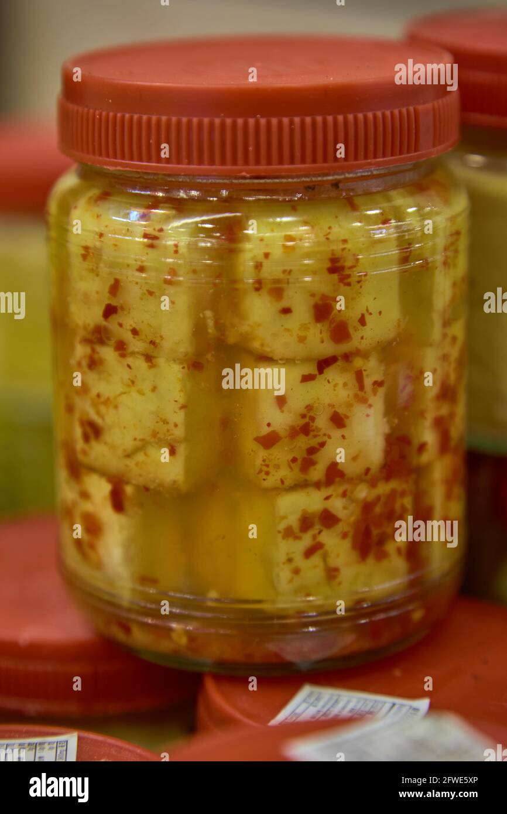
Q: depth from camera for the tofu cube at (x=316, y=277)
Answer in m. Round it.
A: Approximately 0.29 m.
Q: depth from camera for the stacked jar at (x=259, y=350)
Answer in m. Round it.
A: Approximately 0.29 m.
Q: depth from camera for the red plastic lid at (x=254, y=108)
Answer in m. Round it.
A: Approximately 0.28 m.
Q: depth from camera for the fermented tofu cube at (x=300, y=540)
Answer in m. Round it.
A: Approximately 0.30 m.
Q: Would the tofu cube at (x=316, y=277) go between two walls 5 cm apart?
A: yes
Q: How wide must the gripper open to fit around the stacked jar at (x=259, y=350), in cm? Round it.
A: About 8 cm across.
